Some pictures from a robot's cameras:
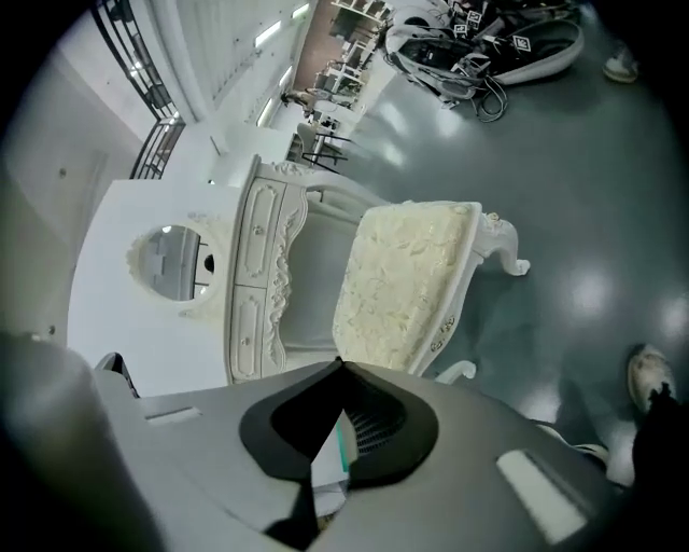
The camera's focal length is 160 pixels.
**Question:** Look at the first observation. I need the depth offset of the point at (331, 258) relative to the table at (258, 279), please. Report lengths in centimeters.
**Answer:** 49 cm

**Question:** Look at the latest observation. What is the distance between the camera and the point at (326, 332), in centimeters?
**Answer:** 108 cm

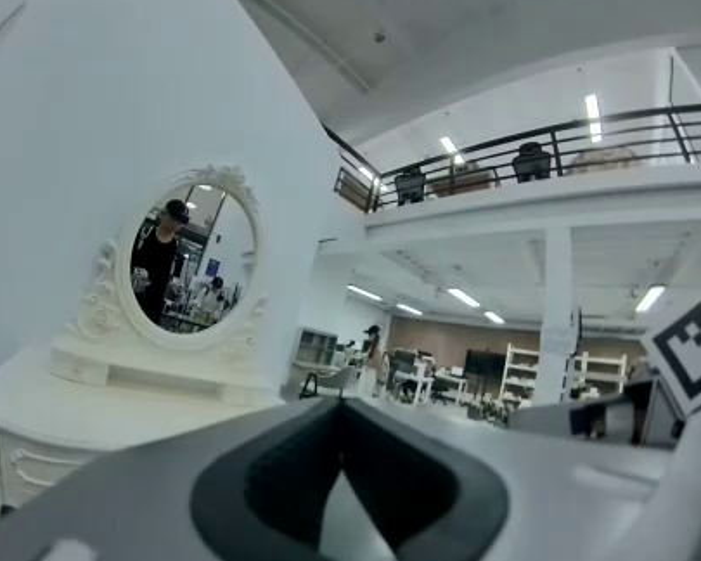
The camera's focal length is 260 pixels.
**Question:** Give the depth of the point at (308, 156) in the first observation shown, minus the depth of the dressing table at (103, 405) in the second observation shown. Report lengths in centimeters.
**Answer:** 146 cm

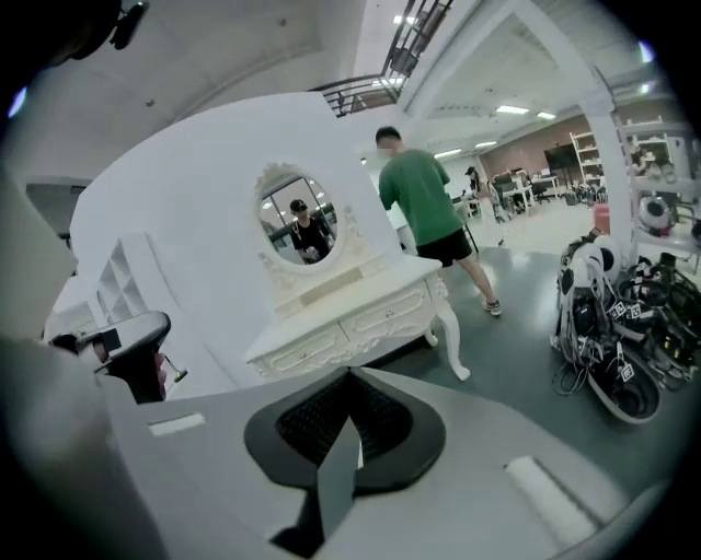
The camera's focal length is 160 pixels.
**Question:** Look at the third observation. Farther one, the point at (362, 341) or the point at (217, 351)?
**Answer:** the point at (217, 351)

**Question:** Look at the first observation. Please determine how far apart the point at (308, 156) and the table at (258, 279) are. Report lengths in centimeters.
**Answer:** 221 cm

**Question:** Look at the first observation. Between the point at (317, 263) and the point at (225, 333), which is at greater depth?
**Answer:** the point at (317, 263)

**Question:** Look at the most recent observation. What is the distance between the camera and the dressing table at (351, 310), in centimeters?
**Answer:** 64 cm

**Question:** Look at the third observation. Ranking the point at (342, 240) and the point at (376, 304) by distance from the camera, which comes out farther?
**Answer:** the point at (342, 240)

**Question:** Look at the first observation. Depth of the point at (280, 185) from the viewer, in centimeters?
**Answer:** 52 cm

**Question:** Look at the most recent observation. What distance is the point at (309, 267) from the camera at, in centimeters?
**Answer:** 96 cm

